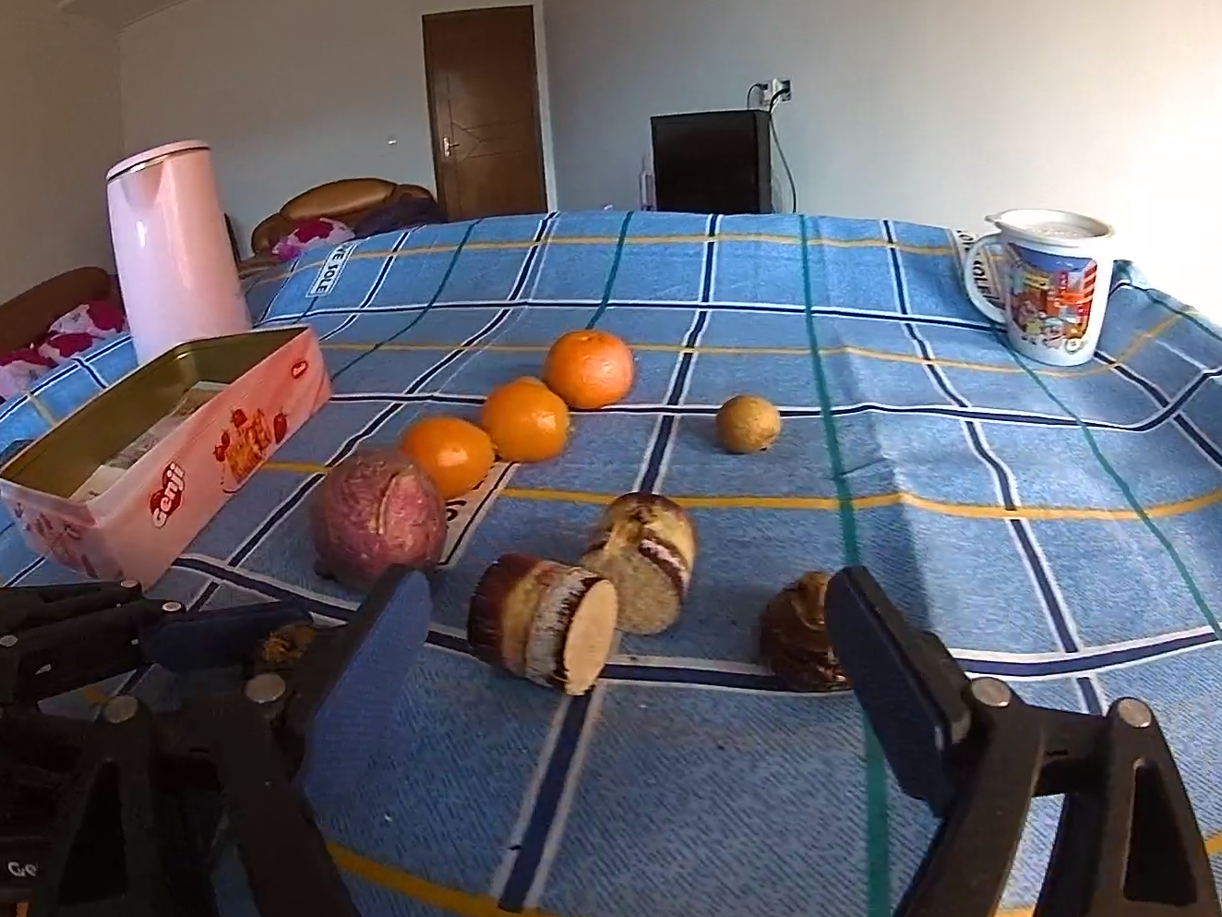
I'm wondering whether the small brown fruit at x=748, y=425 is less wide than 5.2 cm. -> Yes
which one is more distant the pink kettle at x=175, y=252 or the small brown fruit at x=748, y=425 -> The pink kettle
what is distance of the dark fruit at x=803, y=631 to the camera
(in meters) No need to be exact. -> Roughly 0.13 m
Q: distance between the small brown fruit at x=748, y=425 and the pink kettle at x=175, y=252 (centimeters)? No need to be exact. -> Roughly 51 cm
